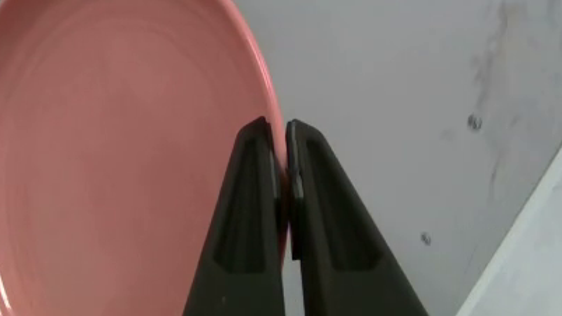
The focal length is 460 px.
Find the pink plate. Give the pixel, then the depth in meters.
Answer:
[112, 146], 0.164 meters

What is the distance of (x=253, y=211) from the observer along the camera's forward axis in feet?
0.312

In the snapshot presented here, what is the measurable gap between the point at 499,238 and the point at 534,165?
0.159ft

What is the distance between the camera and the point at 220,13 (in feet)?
0.415

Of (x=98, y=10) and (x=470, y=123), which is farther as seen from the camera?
(x=470, y=123)

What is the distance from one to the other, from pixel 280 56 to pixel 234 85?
253mm

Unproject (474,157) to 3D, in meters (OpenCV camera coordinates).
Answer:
(0.098, 0.000, 0.241)

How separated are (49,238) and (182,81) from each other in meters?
0.090

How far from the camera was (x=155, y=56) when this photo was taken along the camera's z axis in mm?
149

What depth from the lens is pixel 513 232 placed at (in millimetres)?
236

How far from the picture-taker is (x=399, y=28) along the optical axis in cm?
25.9

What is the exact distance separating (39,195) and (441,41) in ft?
0.669

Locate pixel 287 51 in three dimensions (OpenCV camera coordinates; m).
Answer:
(0.004, -0.087, 0.368)

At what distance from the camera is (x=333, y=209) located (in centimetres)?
10.0

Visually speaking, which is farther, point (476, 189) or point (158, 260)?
point (476, 189)

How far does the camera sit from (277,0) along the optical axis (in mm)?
359

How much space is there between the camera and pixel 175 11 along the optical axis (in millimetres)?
140

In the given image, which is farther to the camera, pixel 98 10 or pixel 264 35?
pixel 264 35
